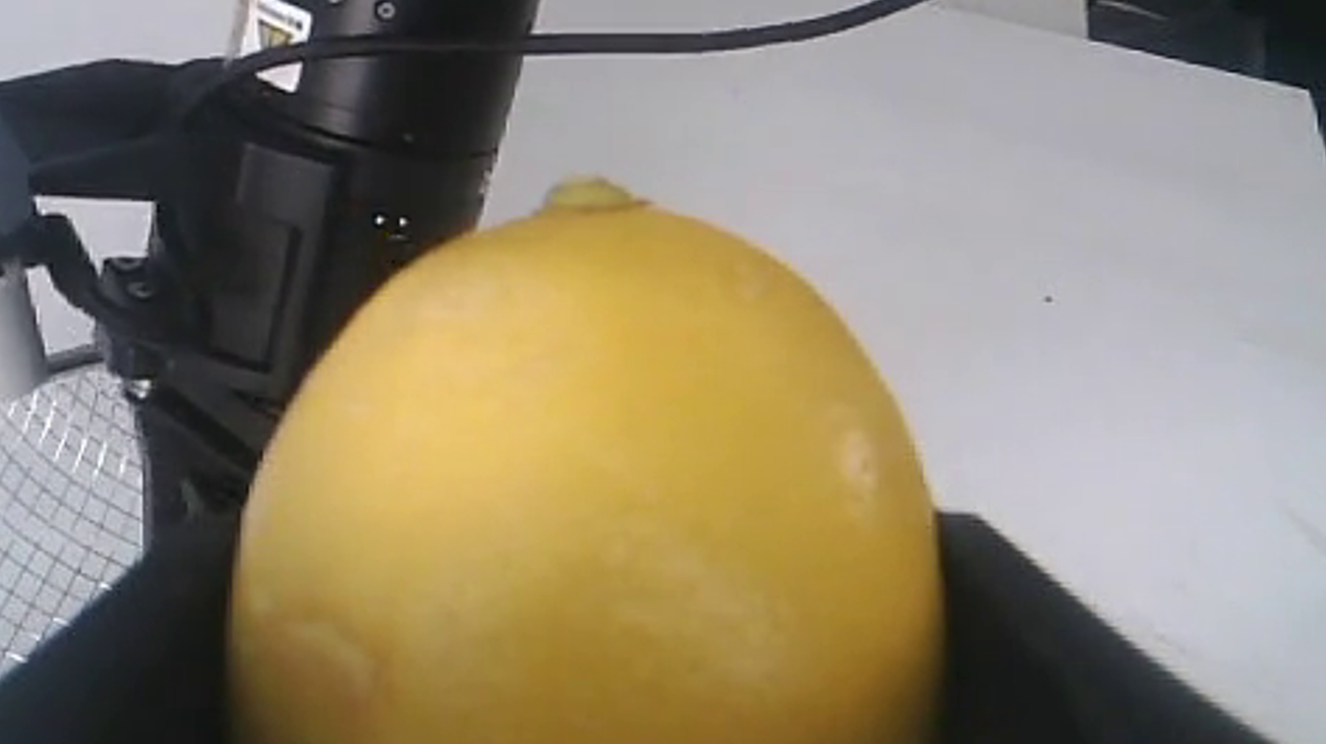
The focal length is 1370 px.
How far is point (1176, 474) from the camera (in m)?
0.448
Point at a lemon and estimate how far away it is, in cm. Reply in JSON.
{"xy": [586, 585], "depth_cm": 9.2}
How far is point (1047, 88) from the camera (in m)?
0.635
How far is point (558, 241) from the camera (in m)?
0.109
